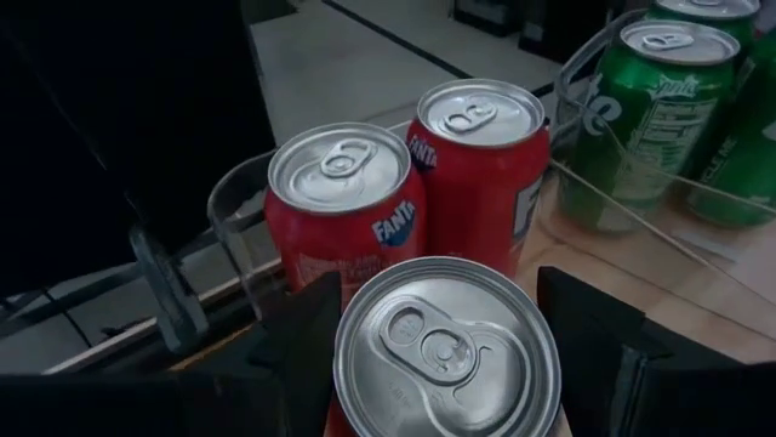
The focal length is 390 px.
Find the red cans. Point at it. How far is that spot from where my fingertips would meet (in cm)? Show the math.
Where the fingertips would meet: pixel (427, 291), depth ≈ 11.0 cm
Red cans: pixel (412, 182), depth ≈ 14.7 cm
Ahead = object depth - fingertip depth = 14.7 - 11.0 = 3.7 cm
Right of the fingertips ≈ -0.2 cm
Down from the fingertips ≈ -3.4 cm
Distance = sqrt(ahead^2 + right^2 + down^2) = sqrt(3.7^2 + (-0.2)^2 + (-3.4)^2) = 5.0 cm
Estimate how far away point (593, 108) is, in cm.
22.7
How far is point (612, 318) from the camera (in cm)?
7.4
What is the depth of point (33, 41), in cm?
90.3
